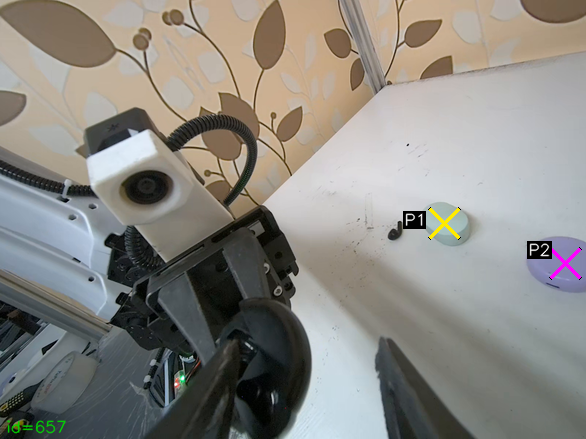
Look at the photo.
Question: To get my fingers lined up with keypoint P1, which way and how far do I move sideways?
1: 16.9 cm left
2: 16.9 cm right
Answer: 2: 16.9 cm right

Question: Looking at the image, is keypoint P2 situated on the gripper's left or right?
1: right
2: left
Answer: 1: right

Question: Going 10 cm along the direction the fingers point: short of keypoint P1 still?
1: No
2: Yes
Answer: 2: Yes

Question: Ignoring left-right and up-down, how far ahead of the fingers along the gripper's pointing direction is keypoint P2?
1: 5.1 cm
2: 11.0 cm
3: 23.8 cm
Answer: 2: 11.0 cm

